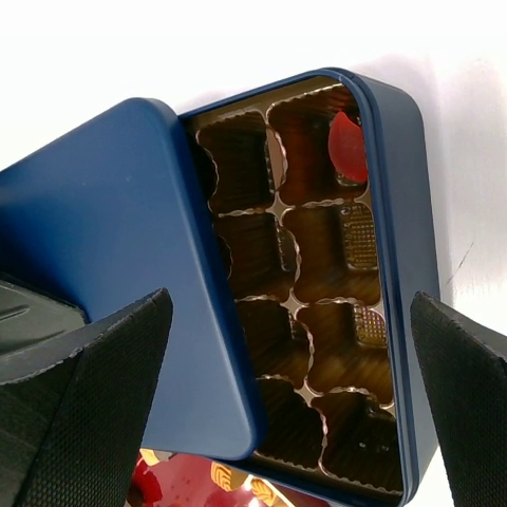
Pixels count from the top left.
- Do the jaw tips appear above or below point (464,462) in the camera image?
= above
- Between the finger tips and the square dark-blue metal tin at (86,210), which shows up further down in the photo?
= the finger tips
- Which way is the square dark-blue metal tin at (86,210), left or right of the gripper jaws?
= left
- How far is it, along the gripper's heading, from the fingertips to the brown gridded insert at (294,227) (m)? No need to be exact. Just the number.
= 0.04
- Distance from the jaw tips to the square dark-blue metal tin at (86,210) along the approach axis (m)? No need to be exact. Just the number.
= 0.07
